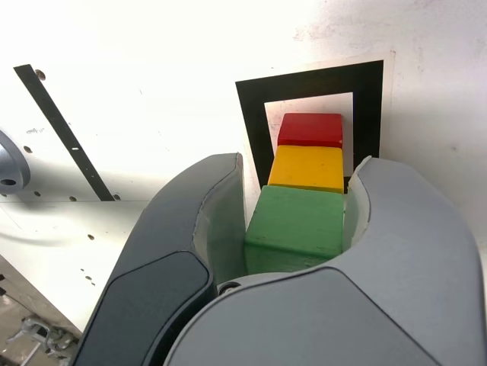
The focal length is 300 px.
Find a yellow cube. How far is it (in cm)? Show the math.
Location: (300, 167)
Edge pixels: (273, 162), (342, 171)
Size in pixels = sqrt((342 - 273)^2 + (171 - 162)^2) = 70 px
Physical size ≈ 3.9 cm
Depth = focal length * physical size / size in pixels = 300 * 3.9 / 70 = 16.7 cm
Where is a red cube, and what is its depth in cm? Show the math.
Location: (301, 129)
Edge pixels: (280, 128), (341, 131)
Size in pixels = sqrt((341 - 280)^2 + (131 - 128)^2) = 61 px
Physical size ≈ 3.9 cm
Depth = focal length * physical size / size in pixels = 300 * 3.9 / 61 = 19.2 cm
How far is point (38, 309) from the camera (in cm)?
282.8
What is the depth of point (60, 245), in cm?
42.3
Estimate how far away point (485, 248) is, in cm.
25.2
